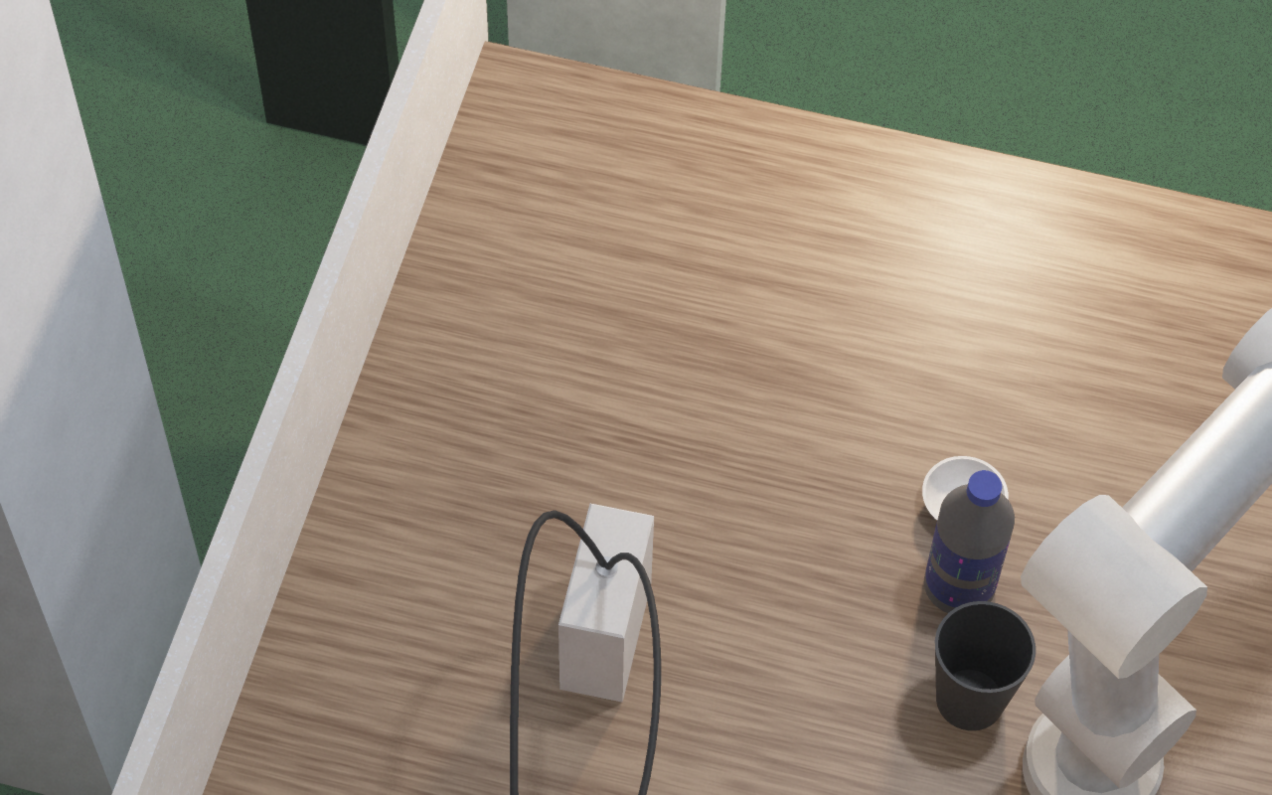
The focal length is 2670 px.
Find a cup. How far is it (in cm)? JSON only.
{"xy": [980, 662], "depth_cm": 244.8}
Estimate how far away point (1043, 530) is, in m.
2.54
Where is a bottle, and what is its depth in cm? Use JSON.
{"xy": [969, 543], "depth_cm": 237.9}
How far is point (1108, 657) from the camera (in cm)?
195.4
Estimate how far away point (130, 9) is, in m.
3.90
